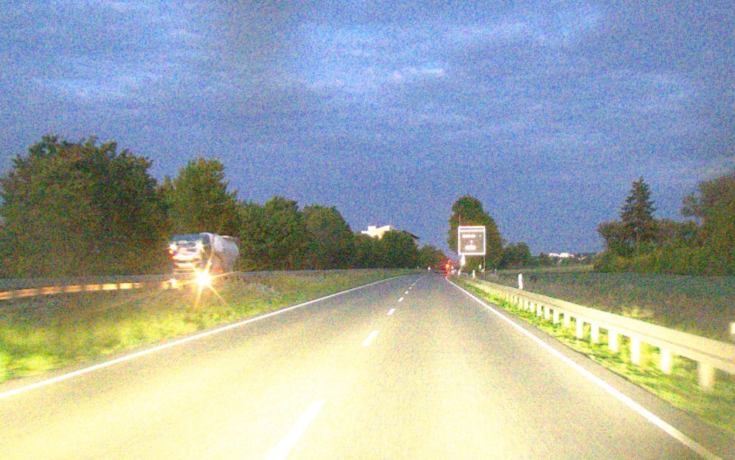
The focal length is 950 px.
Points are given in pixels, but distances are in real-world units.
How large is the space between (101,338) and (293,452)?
424 inches

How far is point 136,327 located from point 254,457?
506 inches

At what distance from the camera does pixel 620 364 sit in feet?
49.3

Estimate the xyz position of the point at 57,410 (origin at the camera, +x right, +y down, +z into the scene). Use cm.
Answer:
(-322, 179, 1015)

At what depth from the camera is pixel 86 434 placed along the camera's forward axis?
8.83 m

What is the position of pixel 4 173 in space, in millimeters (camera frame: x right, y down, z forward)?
(-19901, -2920, 54317)

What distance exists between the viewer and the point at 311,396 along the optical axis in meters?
11.3

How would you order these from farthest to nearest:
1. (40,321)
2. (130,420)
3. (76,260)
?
1. (76,260)
2. (40,321)
3. (130,420)

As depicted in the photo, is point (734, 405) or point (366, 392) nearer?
point (734, 405)

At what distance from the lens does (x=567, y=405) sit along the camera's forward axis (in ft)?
34.7

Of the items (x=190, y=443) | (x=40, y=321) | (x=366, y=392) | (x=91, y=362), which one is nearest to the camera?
(x=190, y=443)

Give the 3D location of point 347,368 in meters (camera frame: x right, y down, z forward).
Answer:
(-0.31, 2.01, 14.50)

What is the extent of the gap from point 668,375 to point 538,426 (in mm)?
4977

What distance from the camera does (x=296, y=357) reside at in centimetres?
1596

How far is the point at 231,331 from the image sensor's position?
2206 cm

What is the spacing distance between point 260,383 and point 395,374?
213 cm

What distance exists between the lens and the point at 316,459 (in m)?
7.64

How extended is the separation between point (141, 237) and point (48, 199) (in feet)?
55.2

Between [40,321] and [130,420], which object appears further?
[40,321]

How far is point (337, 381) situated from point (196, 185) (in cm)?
7052

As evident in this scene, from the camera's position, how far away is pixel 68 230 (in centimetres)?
5525

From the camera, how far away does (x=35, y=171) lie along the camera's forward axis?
179 feet

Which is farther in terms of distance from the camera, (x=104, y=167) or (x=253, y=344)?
(x=104, y=167)
